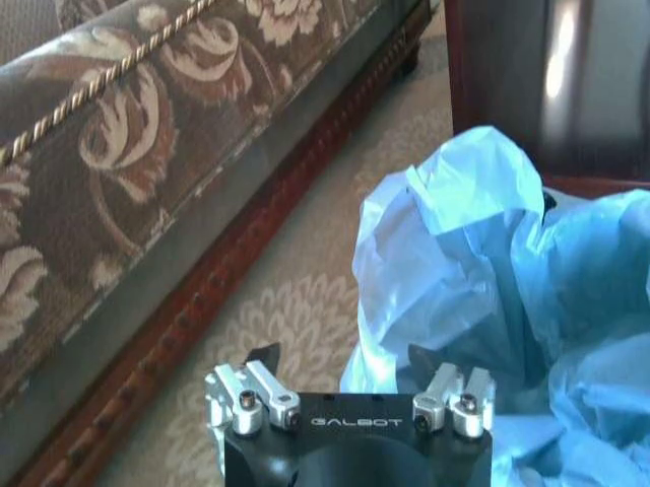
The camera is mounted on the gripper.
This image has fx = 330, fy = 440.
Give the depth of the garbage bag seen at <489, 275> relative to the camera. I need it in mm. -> 297 millimetres
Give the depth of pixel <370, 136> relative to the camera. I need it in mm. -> 1072 millimetres
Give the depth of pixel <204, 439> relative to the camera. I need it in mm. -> 573 millimetres
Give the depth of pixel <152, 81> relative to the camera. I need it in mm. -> 461 millimetres
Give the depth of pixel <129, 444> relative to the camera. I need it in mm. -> 618 millimetres
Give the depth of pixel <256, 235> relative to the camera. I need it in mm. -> 709 millimetres
